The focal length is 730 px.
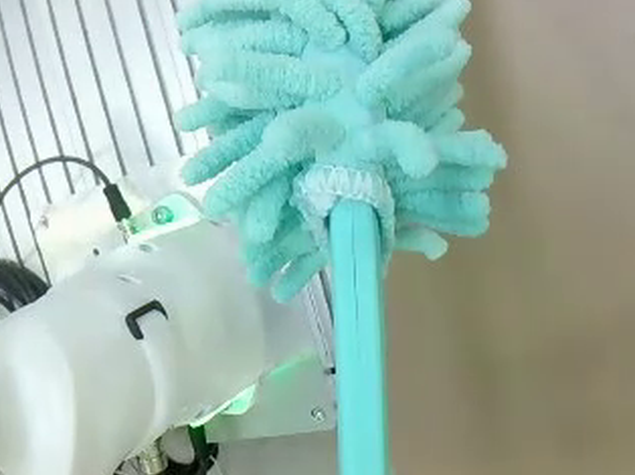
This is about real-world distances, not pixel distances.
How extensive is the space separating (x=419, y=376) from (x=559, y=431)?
8.3 cm

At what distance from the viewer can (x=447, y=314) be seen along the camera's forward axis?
38.2 cm

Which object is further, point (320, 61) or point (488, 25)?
point (488, 25)

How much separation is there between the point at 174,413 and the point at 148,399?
3.2 centimetres

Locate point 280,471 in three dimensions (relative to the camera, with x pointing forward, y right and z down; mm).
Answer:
(1376, -74, 457)

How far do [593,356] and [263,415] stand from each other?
306 millimetres

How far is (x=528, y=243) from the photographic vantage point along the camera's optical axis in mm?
360

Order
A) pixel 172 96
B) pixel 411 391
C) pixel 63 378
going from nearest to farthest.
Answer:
pixel 63 378
pixel 411 391
pixel 172 96

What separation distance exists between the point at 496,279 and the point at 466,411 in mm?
77

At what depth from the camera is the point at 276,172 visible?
144mm

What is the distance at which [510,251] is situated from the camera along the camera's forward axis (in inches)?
14.35

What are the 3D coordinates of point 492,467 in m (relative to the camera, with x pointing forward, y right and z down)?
(0.390, 0.100, 0.129)

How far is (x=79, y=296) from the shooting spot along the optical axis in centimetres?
41.7

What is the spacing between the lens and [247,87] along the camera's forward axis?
14.7cm

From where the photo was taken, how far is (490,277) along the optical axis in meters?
0.371

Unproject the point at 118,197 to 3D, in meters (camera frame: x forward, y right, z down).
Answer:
(0.552, -0.154, -0.034)

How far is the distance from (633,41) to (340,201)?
25.1 cm

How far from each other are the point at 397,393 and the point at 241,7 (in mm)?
289

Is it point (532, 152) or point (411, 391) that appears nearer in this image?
point (532, 152)

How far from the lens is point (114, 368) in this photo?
0.385m

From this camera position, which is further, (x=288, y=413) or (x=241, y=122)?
(x=288, y=413)

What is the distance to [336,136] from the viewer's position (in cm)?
14.2

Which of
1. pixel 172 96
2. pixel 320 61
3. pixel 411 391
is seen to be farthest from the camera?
pixel 172 96
